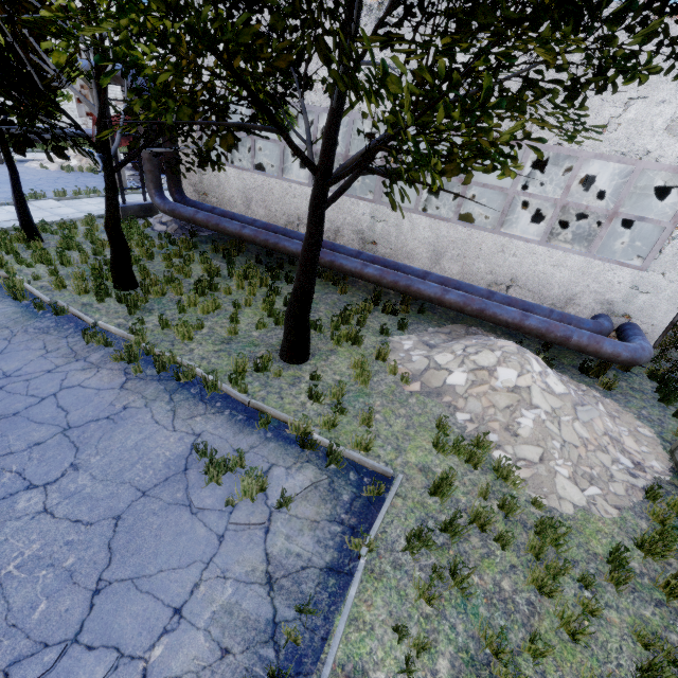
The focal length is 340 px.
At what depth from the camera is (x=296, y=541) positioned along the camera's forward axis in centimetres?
462

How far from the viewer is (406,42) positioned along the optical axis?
11.1ft

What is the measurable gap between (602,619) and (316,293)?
9521 millimetres

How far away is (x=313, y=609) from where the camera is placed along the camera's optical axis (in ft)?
12.5

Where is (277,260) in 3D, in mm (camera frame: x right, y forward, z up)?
(-2261, 12367, 2879)

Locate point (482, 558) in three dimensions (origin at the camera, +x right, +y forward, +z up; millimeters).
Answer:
(2034, 4805, -3116)

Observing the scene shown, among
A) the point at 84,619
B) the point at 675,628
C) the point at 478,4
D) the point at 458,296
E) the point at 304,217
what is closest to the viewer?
the point at 478,4

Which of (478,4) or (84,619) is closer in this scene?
(478,4)

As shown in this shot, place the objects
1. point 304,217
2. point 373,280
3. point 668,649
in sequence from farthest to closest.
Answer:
point 304,217 → point 373,280 → point 668,649

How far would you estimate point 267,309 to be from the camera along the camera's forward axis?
979cm

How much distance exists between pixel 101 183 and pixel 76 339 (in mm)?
16302

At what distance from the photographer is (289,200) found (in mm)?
13070

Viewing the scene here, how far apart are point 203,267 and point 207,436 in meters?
7.05

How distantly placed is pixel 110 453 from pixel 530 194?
38.2ft

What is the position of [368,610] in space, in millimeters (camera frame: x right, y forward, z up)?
(351, 4082, -3272)

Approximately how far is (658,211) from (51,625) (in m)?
18.9

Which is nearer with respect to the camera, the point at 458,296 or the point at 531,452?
the point at 531,452

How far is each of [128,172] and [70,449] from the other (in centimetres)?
2327

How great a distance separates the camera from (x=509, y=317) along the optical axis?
30.3 feet

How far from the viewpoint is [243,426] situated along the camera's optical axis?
6.14 metres

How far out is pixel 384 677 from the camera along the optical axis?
11.8 feet

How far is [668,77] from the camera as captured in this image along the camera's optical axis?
25.0ft

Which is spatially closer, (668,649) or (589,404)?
(668,649)
